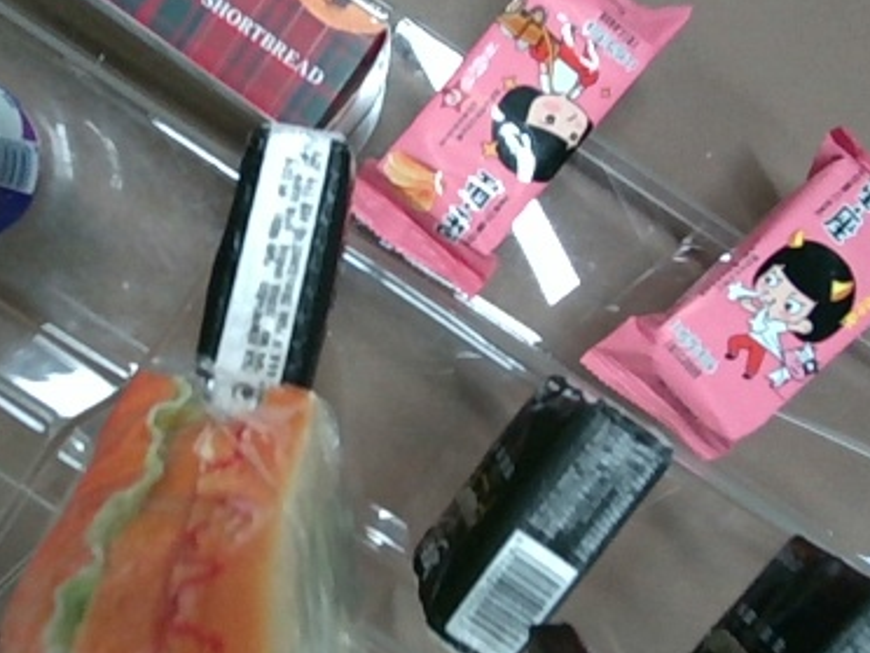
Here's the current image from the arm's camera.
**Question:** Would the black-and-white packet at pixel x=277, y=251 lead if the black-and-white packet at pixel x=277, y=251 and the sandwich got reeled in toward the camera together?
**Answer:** No

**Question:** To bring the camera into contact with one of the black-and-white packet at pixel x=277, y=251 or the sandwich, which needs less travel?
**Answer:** The sandwich

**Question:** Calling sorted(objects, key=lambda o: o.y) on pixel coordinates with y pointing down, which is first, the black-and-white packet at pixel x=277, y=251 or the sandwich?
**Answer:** The black-and-white packet

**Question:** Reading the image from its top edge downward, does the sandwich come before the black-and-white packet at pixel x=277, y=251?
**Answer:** No

